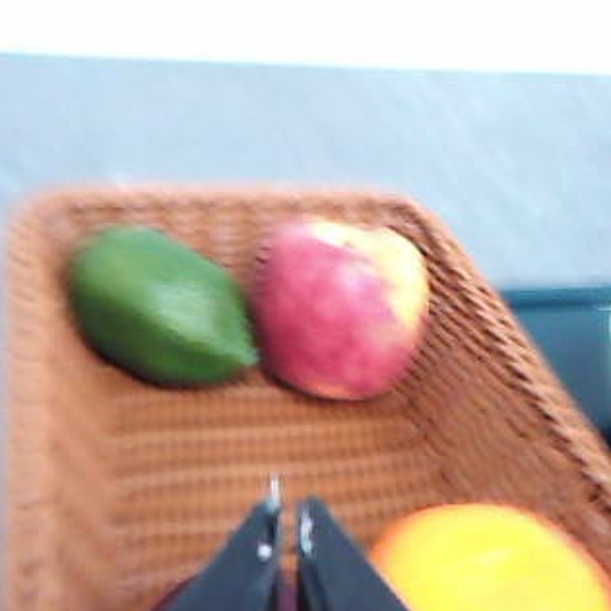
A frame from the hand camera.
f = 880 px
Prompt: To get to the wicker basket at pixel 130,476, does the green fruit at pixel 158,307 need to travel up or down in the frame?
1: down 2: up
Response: 1

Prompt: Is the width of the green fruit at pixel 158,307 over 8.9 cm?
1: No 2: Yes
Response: 1

